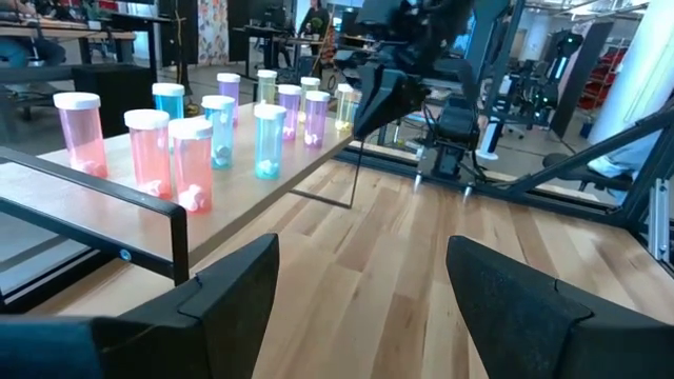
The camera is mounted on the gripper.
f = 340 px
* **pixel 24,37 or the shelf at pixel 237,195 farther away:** pixel 24,37
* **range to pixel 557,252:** 546 mm
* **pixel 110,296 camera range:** 347 mm
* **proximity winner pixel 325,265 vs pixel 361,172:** pixel 325,265
